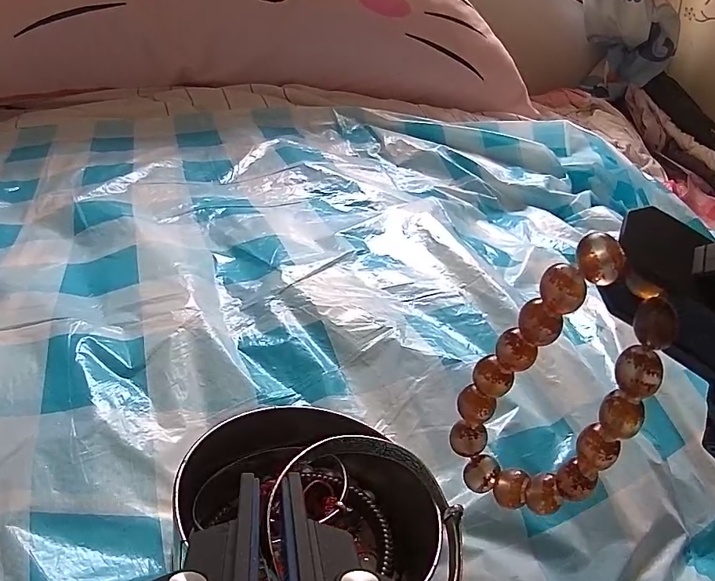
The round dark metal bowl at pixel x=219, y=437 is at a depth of 17.2 cm.
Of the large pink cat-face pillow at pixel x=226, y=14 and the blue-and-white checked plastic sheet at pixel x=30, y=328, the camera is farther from the large pink cat-face pillow.
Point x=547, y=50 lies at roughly 117.2 cm from the camera.
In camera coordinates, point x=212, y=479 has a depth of 16.3 cm.
